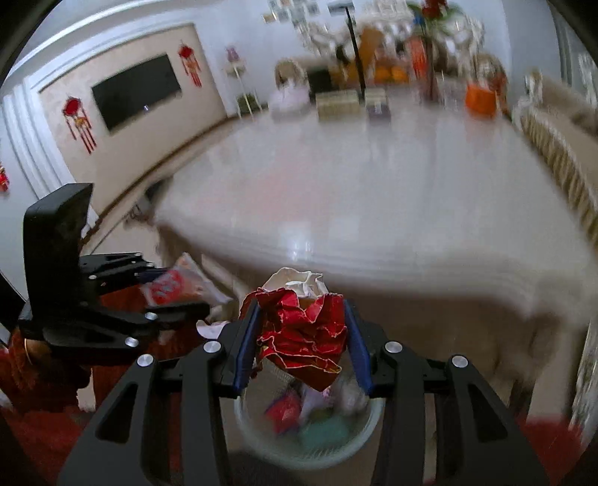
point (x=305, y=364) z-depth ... 0.095 metres
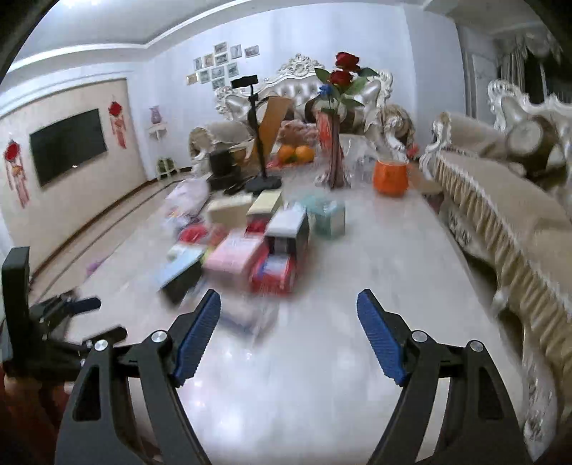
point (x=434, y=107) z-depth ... 1.884 metres
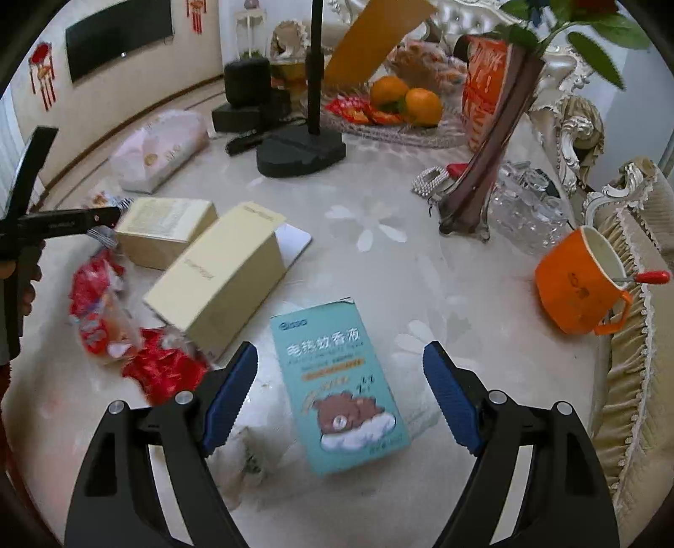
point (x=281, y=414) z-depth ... 0.144 metres
